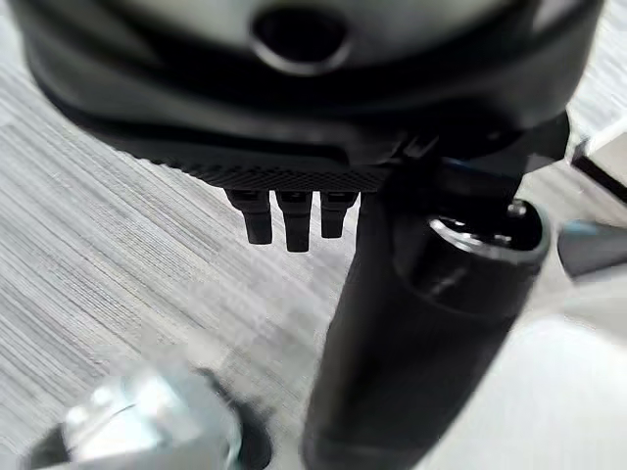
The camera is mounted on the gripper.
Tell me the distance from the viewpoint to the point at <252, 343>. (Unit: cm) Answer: It's 50.8 cm away.
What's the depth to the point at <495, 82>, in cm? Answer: The point at <495, 82> sits about 5.0 cm away.
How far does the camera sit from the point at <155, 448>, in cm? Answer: That's 19.8 cm.
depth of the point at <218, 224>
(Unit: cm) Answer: About 55.0 cm.
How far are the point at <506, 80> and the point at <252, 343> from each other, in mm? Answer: Close to 522 mm.
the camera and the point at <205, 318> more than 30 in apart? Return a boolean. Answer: False
